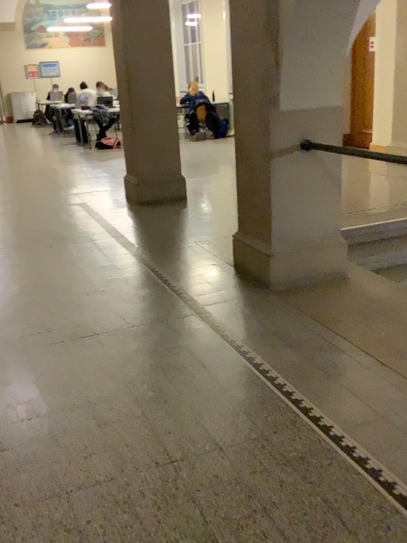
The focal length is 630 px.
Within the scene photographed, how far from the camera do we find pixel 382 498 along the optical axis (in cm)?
212

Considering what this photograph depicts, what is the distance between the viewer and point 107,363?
10.8ft

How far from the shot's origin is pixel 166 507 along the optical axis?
2.14 m

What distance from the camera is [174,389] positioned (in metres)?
2.97

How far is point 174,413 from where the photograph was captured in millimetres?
2755

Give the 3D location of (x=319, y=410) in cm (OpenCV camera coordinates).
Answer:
(50, 60, 269)

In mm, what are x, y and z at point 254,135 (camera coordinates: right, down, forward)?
(329, -870, 4009)

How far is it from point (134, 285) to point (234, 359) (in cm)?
143

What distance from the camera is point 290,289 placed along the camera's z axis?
414 cm

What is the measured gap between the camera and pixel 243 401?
9.24ft

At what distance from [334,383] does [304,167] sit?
1.66 metres

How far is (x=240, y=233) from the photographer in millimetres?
4411

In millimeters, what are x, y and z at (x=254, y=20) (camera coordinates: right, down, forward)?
(313, -1526, 3820)

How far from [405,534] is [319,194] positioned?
256 centimetres

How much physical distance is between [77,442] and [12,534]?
1.79 feet

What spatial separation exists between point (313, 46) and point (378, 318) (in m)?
1.65

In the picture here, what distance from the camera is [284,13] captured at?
367cm
